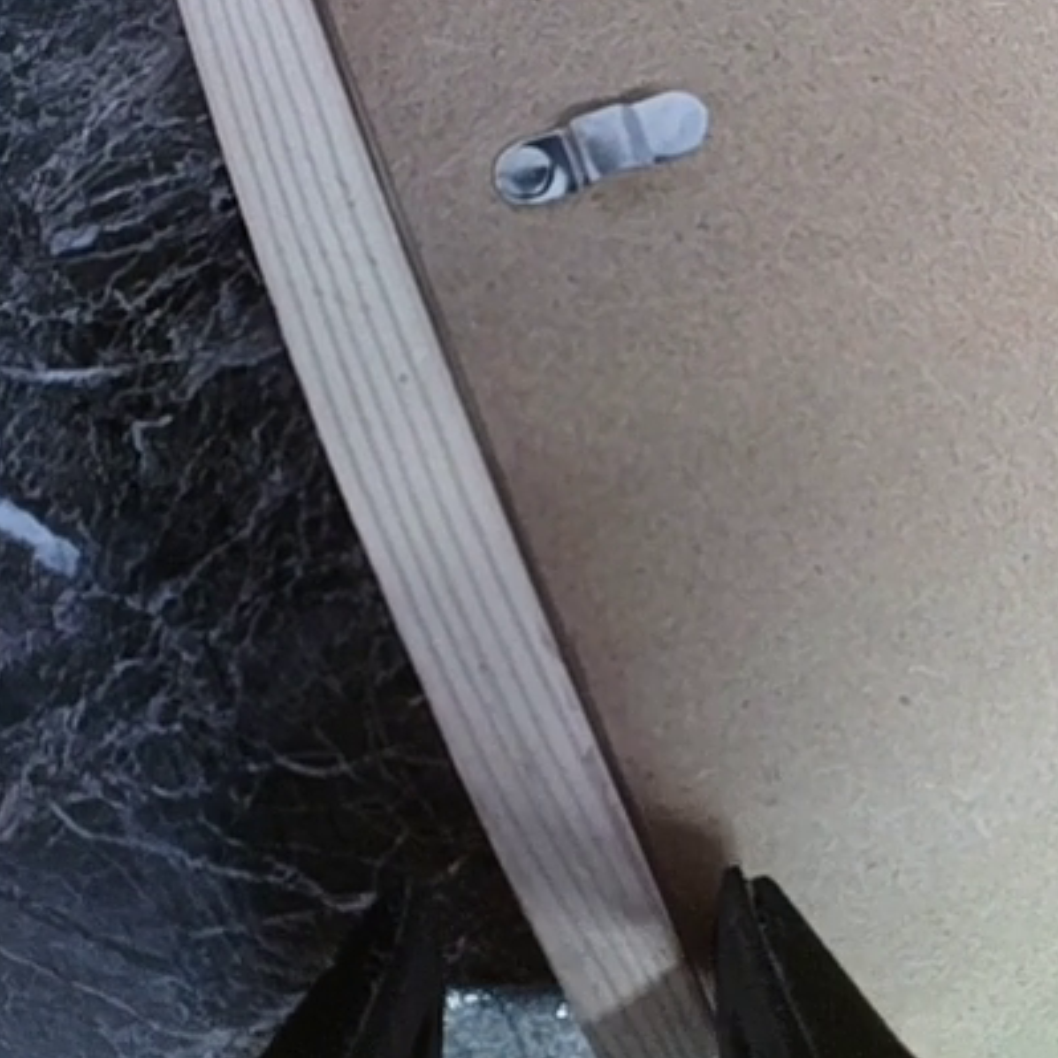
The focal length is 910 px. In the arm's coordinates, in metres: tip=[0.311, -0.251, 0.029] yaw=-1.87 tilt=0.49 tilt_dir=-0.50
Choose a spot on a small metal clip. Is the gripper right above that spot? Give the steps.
Small metal clip: at (613, 139)
Where the gripper would land: (579, 922)
Gap right in the image ≈ 0.005 m
Gap up in the image ≈ 0.086 m
Image right, in the arm's axes = (cos(yaw), sin(yaw)) = (cos(-1.87), sin(-1.87)) = (-0.295, -0.956)
Image up, in the arm's axes = (-sin(yaw), cos(yaw)) = (0.956, -0.295)
Move = gap right × image right + gap up × image up = 0.005 × (-0.295, -0.956) + 0.086 × (0.956, -0.295) = (0.081, -0.030) m
Goal = tip + move = (0.311, -0.251) + (0.081, -0.030) = (0.392, -0.281) m
Distance to move = √(0.081² + (-0.030)²) = 0.086 m
Lined up (within 0.02 m)? 0.086 ≥ 0.02, so no
